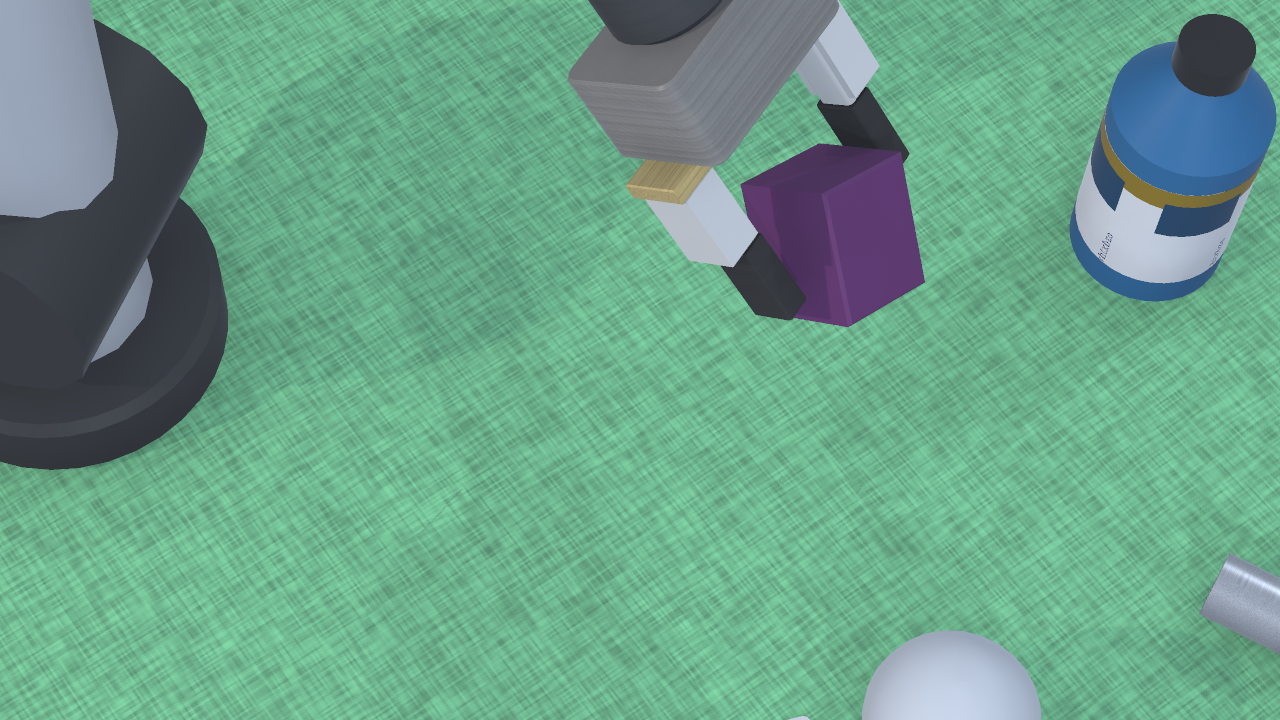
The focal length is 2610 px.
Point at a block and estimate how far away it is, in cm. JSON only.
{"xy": [839, 229], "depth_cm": 79.7}
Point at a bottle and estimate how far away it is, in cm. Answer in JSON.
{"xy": [1173, 162], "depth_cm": 102.3}
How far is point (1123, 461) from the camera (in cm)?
106.8
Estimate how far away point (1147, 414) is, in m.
1.079
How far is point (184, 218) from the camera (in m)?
1.070
